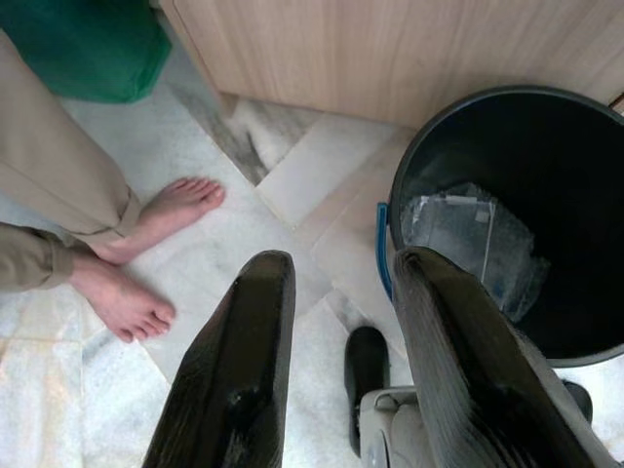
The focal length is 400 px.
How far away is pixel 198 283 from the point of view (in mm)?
670

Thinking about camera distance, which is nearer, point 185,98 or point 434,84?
point 434,84

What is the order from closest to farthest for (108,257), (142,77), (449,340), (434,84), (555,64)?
(449,340) → (555,64) → (434,84) → (108,257) → (142,77)

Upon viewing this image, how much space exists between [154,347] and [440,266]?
0.669m

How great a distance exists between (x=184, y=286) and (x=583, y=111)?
60.7cm

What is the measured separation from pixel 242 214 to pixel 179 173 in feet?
0.484

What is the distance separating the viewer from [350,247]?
662mm

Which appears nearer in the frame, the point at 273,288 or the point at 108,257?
the point at 273,288

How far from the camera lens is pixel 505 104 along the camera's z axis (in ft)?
1.368

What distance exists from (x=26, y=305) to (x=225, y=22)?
0.584 m

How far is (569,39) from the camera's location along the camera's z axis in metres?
0.399

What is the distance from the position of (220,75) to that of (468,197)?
0.449 metres

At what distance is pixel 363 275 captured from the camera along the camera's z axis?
65.0 cm

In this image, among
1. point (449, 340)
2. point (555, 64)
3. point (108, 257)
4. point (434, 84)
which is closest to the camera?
point (449, 340)

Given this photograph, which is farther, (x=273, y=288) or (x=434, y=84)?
(x=434, y=84)

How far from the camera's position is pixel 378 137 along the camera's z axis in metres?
0.689

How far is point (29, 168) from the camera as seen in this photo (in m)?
0.390

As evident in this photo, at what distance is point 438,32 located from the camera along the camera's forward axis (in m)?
0.437

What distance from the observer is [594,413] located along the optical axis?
0.582m

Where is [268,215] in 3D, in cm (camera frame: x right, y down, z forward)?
(-8.3, -2.7, 68.3)

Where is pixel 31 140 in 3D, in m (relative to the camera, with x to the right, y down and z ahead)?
(-0.272, -0.086, 0.374)

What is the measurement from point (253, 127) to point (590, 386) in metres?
0.687

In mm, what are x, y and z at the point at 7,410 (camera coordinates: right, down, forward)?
(-509, 296, 646)
